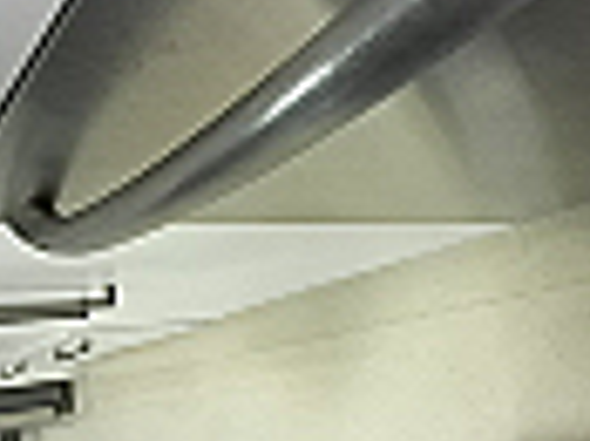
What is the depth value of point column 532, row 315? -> approximately 96.4 cm
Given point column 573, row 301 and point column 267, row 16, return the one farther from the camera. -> point column 573, row 301
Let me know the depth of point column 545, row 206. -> approximately 76.1 cm
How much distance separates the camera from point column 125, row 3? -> approximately 22.7 cm
